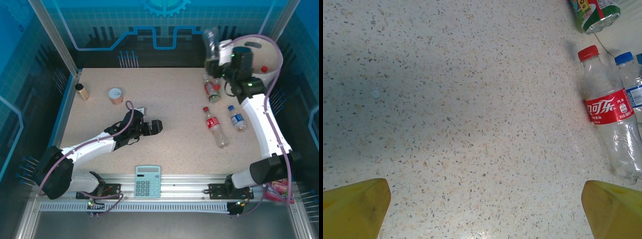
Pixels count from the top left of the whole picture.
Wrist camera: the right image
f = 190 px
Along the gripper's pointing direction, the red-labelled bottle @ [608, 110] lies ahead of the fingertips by 21.6 centimeters.
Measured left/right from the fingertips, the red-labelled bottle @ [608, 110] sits 19.6 centimeters right.
